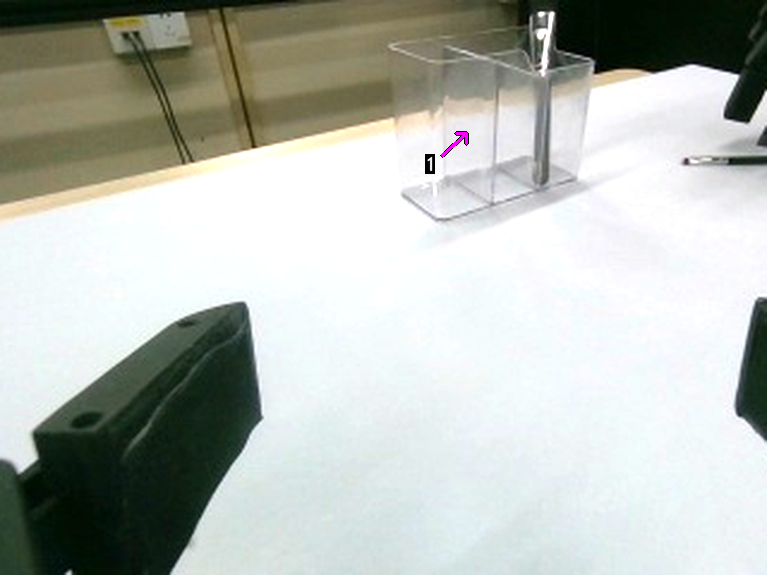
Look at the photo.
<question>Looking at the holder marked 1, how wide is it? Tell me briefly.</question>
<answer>Maybe 5.1 inches.</answer>
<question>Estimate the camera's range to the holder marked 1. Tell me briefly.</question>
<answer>Maybe 12.4 inches.</answer>
